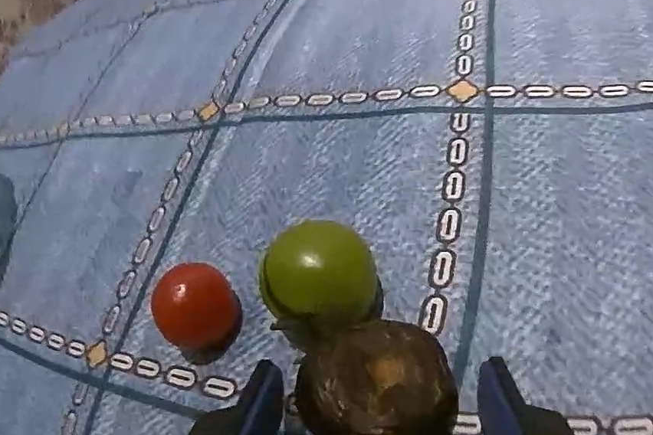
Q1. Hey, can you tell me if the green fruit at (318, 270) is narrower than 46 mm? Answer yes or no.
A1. Yes.

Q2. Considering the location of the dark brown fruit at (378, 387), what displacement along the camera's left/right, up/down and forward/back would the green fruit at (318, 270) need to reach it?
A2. Right: 16 mm / down: 28 mm / back: 15 mm.

